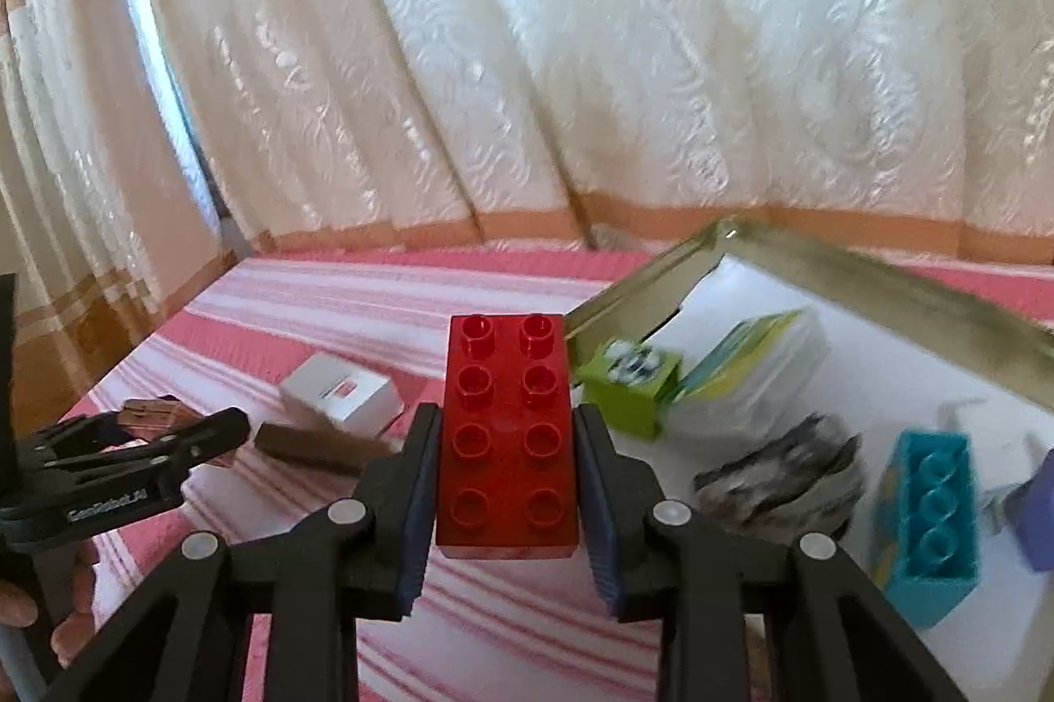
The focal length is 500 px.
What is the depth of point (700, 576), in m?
0.061
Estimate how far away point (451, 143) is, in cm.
38.2
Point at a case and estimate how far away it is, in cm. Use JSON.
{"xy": [147, 417], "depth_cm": 19.1}
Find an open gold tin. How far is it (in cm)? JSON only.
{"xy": [901, 292], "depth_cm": 20.2}
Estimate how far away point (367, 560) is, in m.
0.070
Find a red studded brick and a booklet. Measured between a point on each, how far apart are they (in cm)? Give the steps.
Red studded brick: pixel (506, 364), depth ≈ 12.4 cm
Booklet: pixel (748, 372), depth ≈ 18.1 cm
Offset across the image ≈ 9.9 cm
Depth offset = 18.1 - 12.4 = 5.7 cm
Total distance = √(offset across the image² + depth offset²) = √(9.9² + 5.7²) = 11.4 cm
